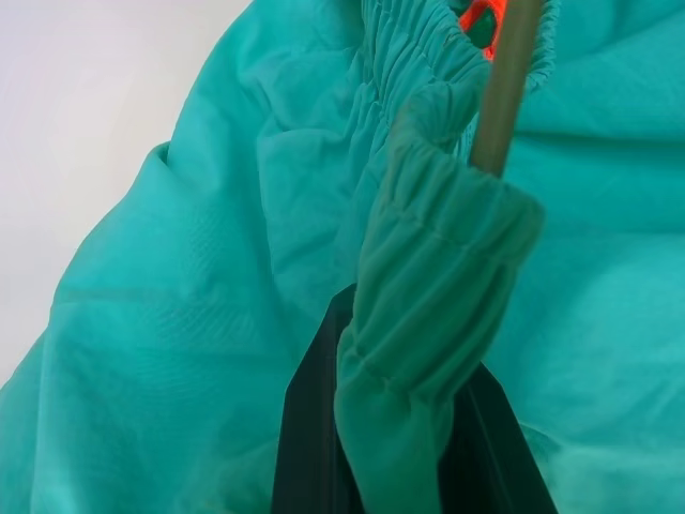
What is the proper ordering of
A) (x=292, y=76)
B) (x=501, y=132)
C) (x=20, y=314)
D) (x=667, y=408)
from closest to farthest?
(x=501, y=132) < (x=667, y=408) < (x=292, y=76) < (x=20, y=314)

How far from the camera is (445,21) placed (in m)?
0.094

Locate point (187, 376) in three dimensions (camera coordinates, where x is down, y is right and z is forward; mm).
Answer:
(29, -38, 103)

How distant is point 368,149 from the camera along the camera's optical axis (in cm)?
11.6

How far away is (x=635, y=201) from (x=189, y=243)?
12.3 centimetres

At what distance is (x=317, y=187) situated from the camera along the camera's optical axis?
0.119 metres

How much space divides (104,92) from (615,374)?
0.769 feet

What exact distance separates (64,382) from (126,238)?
0.133 feet

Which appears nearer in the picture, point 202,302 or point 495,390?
point 495,390

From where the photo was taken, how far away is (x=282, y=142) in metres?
0.122

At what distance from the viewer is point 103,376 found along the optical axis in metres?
0.103

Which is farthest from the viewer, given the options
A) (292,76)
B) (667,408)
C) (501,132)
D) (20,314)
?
(20,314)

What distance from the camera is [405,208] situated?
0.060 meters

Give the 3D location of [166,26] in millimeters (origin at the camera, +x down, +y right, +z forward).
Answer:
(-112, -85, 200)

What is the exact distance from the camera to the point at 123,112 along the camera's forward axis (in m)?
0.195

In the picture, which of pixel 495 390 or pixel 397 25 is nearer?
pixel 495 390

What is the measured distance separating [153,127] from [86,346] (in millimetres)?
114

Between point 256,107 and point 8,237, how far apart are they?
15.0 cm

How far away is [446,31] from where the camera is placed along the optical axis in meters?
0.091

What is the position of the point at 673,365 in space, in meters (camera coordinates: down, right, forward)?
(0.025, 0.078, 0.097)

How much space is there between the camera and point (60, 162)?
199mm

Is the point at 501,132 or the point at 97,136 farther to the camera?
the point at 97,136

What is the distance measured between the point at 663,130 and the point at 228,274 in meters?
0.124
